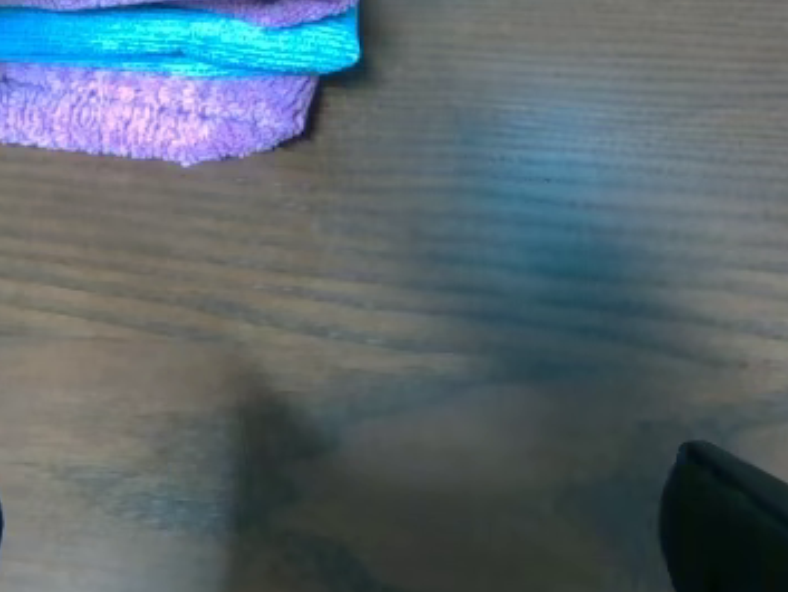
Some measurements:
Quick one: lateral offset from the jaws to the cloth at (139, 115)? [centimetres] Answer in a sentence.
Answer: With respect to the gripper tips, the lateral displacement of the cloth at (139, 115) is 5.2 centimetres left.
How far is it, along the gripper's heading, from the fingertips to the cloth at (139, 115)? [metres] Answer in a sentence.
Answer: The gripper's remaining advance to be level with the cloth at (139, 115) is 0.138 metres.
